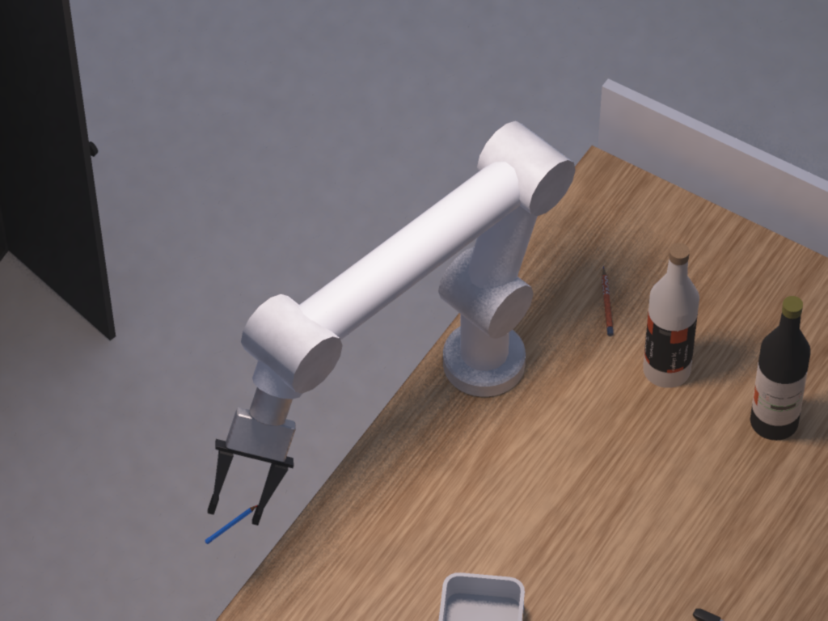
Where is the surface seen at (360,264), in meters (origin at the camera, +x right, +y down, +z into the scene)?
(-0.078, -0.066, 4.349)

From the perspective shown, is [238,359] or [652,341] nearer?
[652,341]

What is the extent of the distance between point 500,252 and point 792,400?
0.51 meters

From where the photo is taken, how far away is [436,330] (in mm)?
5587

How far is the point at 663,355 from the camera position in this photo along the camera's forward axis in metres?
4.67

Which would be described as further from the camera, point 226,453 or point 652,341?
point 652,341

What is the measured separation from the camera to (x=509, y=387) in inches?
186.08

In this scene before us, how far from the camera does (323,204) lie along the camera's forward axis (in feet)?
18.93

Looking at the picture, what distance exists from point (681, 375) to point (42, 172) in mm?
1292

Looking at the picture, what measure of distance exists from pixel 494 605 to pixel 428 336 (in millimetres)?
1156

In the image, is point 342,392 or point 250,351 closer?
point 250,351

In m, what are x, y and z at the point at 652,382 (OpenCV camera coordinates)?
(0.377, 0.113, 4.740)

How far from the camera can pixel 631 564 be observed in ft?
14.89

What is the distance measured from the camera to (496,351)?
4.68m

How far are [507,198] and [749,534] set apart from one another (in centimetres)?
64.6

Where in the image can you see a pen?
[607, 303]

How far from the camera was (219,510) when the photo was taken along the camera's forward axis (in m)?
5.35

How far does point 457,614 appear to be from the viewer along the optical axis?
14.711 ft
